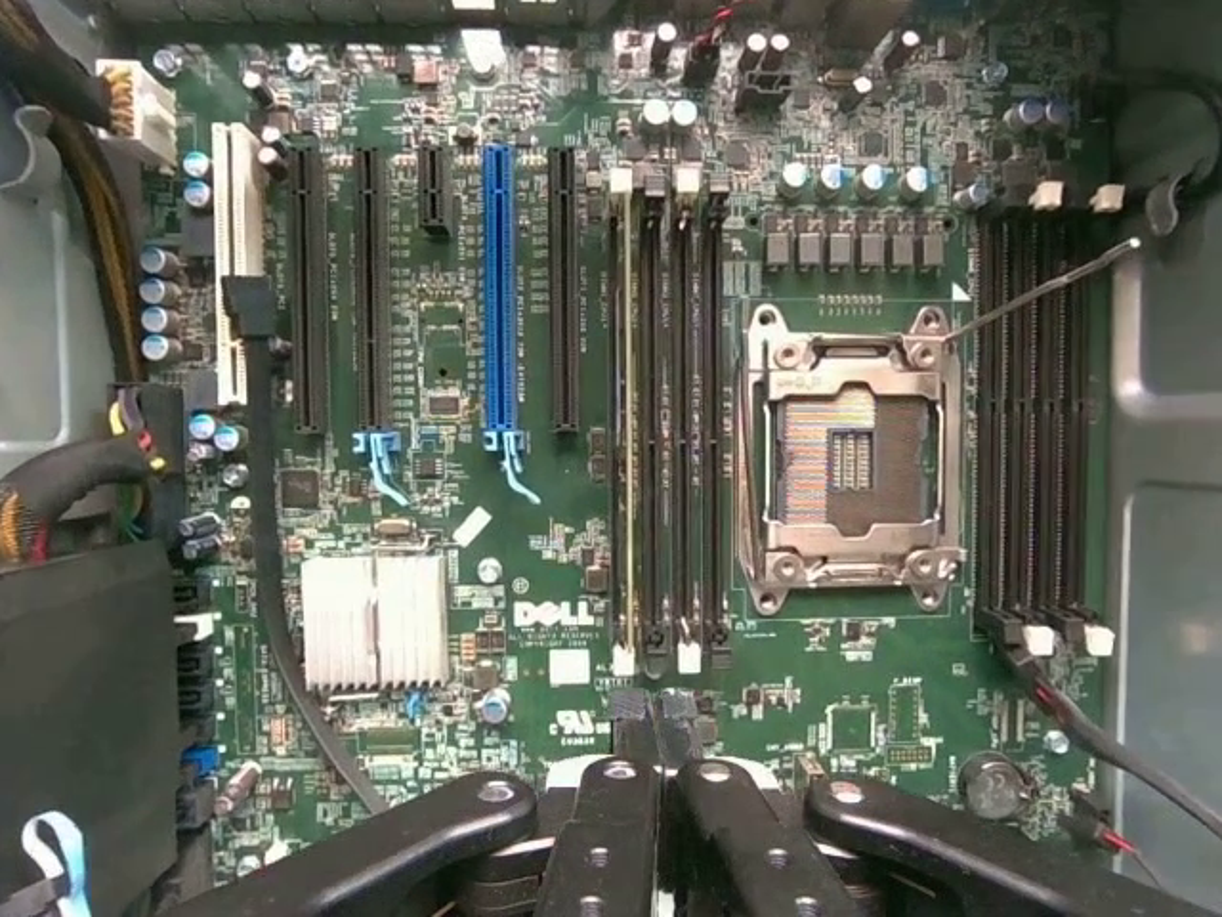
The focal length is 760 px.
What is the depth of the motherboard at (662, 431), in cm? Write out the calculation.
True size ≈ 30.3 cm
Opposite edges: (189, 455), (1104, 410)
Size in the image = sqrt((1104 - 189)^2 + (455 - 410)^2) = 916 px
Depth = focal length * true size / size in the image = 760 * 30.3 / 916 = 25.1 cm
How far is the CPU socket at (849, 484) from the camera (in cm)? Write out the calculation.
True size ≈ 8.3 cm
Opposite edges: (846, 335), (852, 587)
Size in the image = sqrt((852 - 846)^2 + (587 - 335)^2) = 252 px
Depth = focal length * true size / size in the image = 760 * 8.3 / 252 = 25.0 cm
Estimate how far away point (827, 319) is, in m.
0.25
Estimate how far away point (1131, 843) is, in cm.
25.2
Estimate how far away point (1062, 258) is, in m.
0.25
